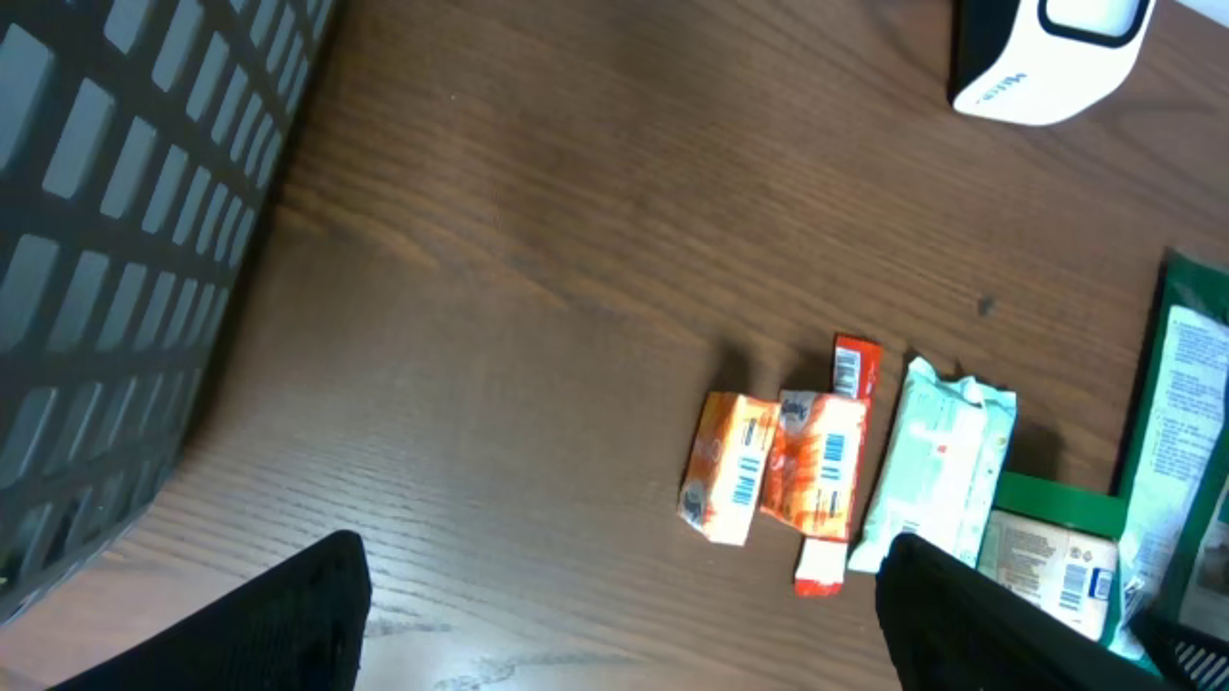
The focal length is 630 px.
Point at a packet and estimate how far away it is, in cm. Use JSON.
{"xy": [736, 430], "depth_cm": 31.4}
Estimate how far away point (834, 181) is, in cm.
38.8
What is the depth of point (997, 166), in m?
0.415
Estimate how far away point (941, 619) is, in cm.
7.7
